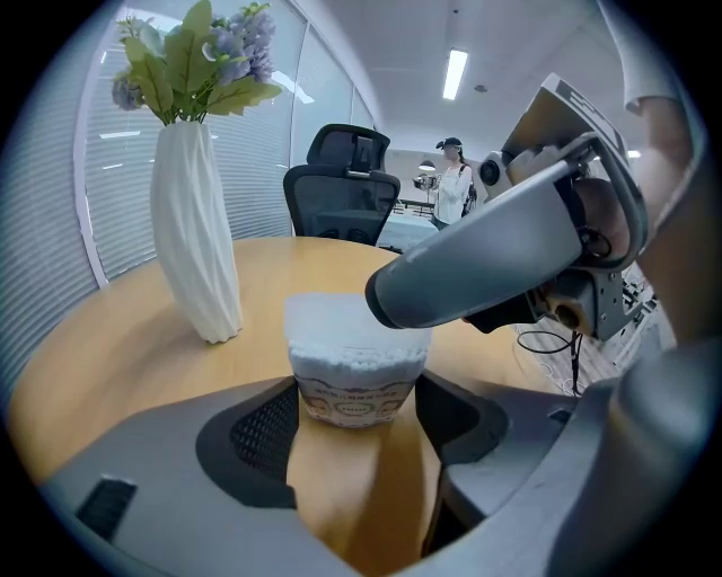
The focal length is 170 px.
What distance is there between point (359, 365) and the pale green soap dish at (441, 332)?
not in view
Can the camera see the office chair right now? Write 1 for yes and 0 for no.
1
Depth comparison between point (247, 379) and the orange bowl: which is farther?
not found
